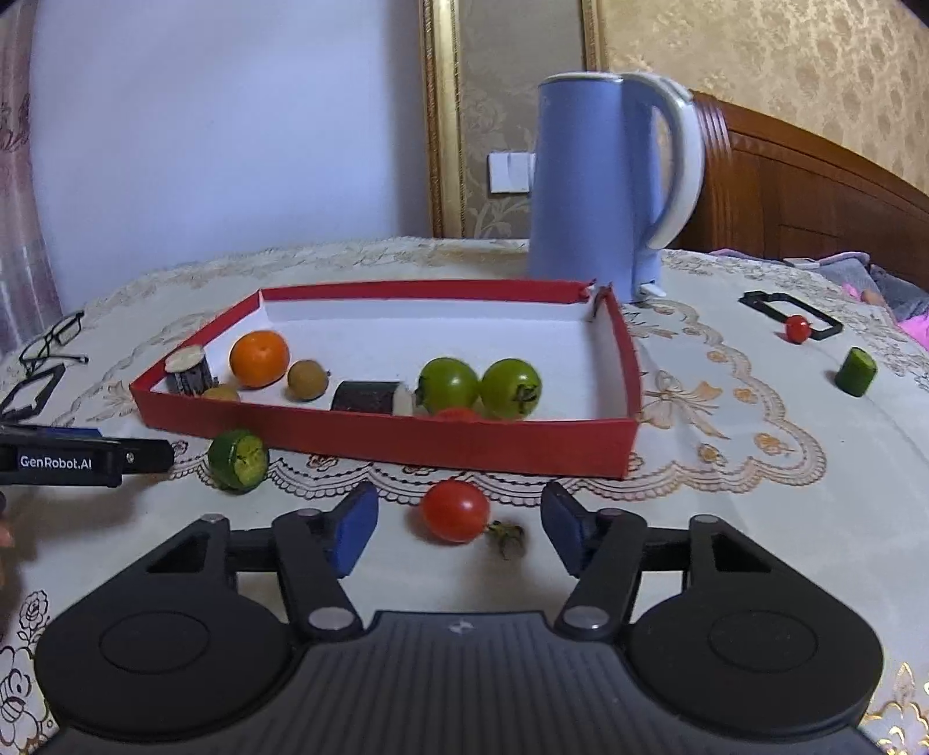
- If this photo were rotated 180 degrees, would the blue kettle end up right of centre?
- no
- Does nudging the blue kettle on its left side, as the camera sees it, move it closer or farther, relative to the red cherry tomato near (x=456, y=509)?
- farther
